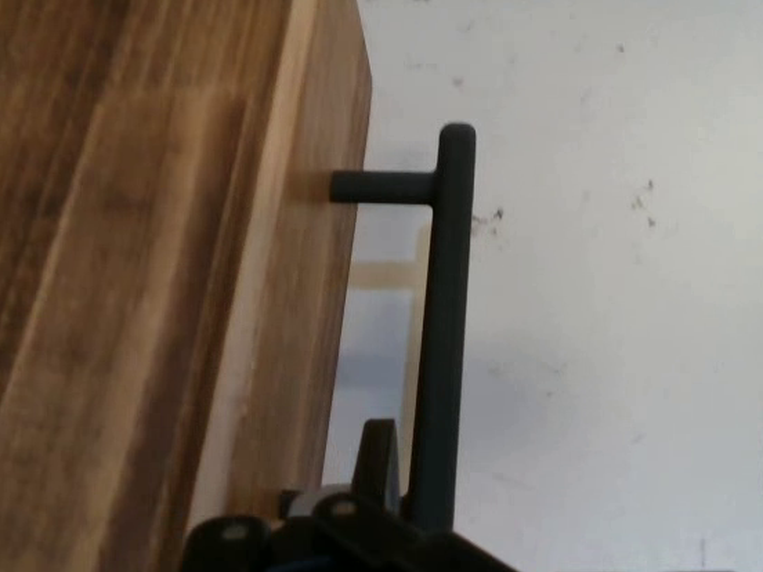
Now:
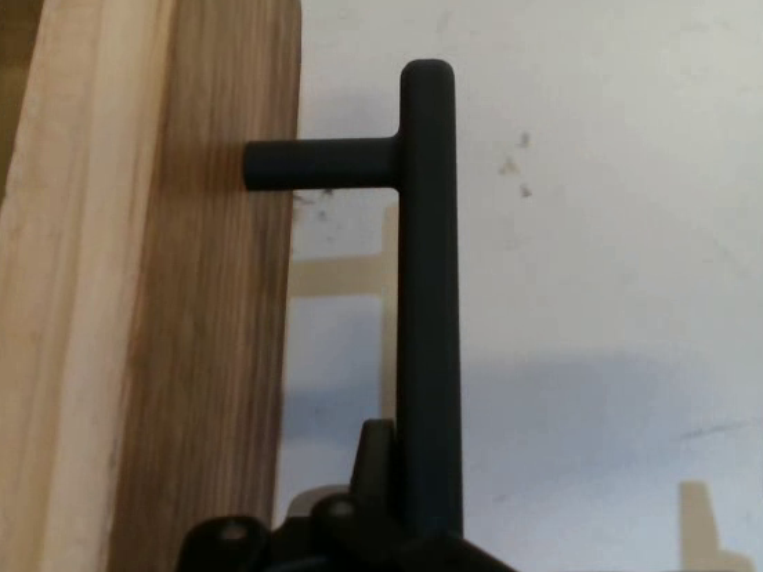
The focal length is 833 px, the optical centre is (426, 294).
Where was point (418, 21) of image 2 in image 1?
[568, 94]
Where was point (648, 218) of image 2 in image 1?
[746, 246]
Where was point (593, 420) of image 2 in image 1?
[703, 388]
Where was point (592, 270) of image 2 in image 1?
[702, 281]
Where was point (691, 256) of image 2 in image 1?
out of view
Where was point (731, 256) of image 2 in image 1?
out of view
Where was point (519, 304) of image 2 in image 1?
[646, 303]
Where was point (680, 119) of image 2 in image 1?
out of view
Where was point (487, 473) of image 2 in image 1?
[622, 421]
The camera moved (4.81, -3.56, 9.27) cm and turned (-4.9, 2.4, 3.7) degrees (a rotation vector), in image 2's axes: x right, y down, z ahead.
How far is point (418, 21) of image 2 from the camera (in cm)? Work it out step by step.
Match in image 1: (568, 94)
Lens distortion: small
With the camera's turn undone = (568, 94) rotated by (4.9, -2.4, -3.7) degrees = (520, 10)
Parallax in x = 520 - 418 = 102 px
Pixels from centre = 520 - 426 = 94 px
Depth = (focal length · move right - pixels from centre · move ahead) / parallax = (833 · 4.81 - 94 · 9.27) / 102 = (4006.73 - 871.38) / 102 = 3135.35 / 102 = 30.7 cm
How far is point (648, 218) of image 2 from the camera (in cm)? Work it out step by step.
Match in image 1: (746, 246)
Lens distortion: small
With the camera's turn undone = (746, 246) rotated by (4.9, -2.4, -3.7) degrees = (703, 156)
Parallax in y = 156 - 218 = -62 px
Pixels from centre = 156 - 294 = -138 px
Depth = (focal length · move down - pixels from centre · move ahead) / parallax = (833 · (-3.56) - (-138) · 9.27) / (-62) = (-2965.48 - (-1279.26)) / (-62) = -1686.22 / (-62) = 27.2 cm
